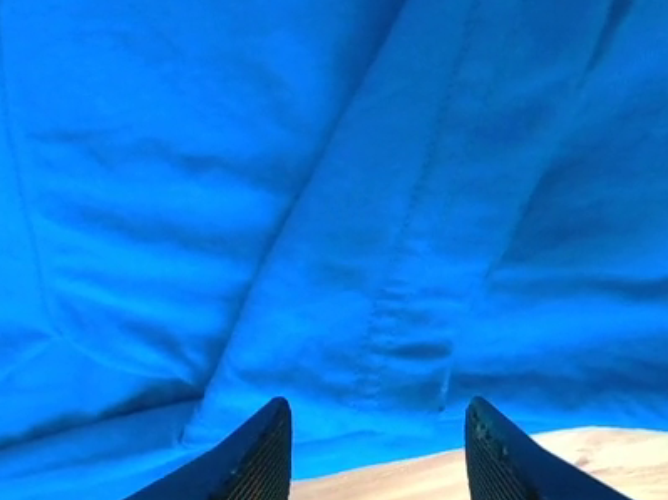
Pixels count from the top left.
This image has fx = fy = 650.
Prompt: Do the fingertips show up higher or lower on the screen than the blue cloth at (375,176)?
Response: lower

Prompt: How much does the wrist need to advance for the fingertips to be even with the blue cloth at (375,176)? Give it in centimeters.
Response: 2.5

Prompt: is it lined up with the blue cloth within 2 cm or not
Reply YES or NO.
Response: NO

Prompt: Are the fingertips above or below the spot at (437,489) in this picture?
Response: above

